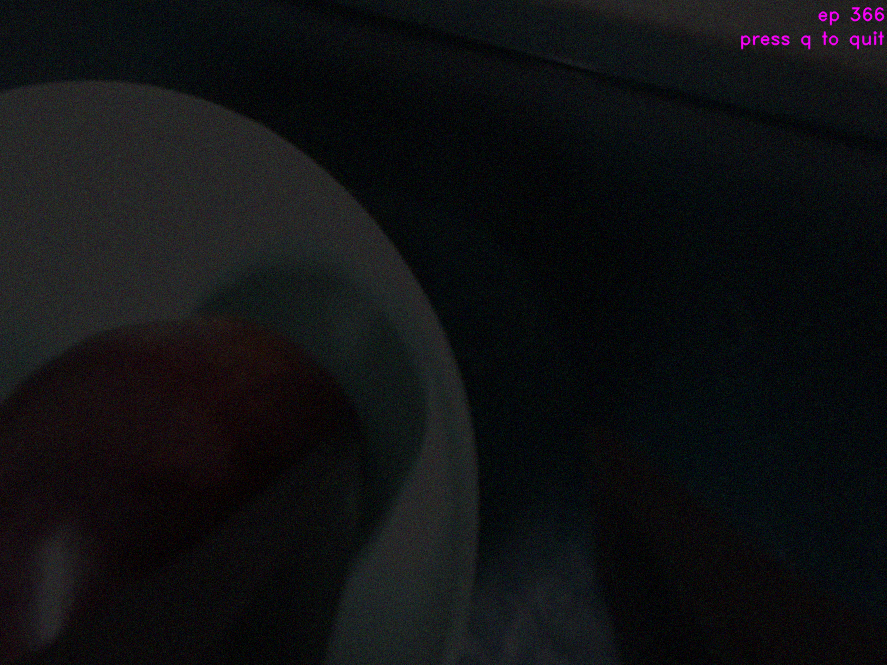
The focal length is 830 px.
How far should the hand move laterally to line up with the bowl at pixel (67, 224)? left: 7.1 cm
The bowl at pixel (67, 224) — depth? about 14.7 cm
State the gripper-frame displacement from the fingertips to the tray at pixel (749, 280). right: 5.0 cm, then up: 1.3 cm, then forward: 3.6 cm
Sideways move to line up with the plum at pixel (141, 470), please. left: 4.5 cm
